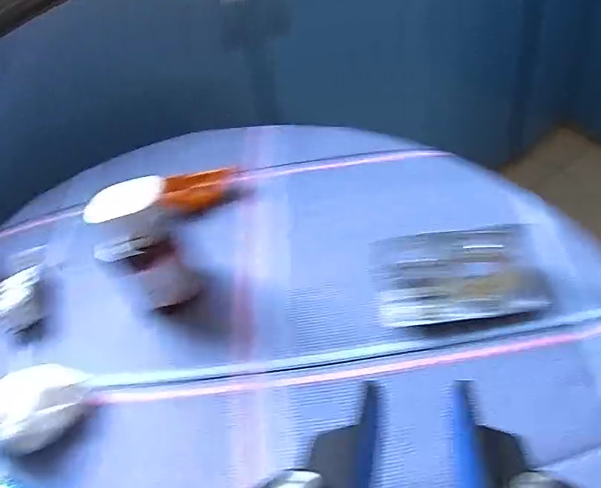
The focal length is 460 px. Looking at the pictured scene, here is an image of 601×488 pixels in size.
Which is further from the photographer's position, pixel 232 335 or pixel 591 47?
pixel 591 47

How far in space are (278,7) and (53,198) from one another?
370mm

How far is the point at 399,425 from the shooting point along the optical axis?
7.28 inches

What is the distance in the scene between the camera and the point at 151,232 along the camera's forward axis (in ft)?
0.73

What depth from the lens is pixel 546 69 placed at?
1071mm

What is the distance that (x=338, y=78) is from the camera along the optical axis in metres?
0.68

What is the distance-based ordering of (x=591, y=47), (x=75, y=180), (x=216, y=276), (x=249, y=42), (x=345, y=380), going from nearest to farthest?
(x=345, y=380) → (x=216, y=276) → (x=75, y=180) → (x=249, y=42) → (x=591, y=47)

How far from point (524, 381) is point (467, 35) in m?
0.82

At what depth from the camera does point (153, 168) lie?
0.36m

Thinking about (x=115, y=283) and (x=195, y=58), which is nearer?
(x=115, y=283)

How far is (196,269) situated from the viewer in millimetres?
273

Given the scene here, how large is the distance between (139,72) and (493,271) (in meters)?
0.45

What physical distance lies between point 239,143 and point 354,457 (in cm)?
30.8

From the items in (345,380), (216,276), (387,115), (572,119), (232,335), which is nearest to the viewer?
(345,380)

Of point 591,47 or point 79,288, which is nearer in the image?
point 79,288

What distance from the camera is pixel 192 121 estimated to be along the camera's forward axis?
0.57m

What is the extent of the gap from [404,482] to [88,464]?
0.16 metres

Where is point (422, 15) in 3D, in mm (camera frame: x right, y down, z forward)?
(189, -402, 708)

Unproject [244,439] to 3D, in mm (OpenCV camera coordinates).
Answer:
(-29, 87, 194)

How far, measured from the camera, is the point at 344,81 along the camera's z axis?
69.5 centimetres

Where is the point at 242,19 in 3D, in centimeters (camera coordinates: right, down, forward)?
(-8.7, -28.2, 53.1)

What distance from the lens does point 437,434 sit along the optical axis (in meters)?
0.18

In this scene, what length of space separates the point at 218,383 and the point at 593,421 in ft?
0.59
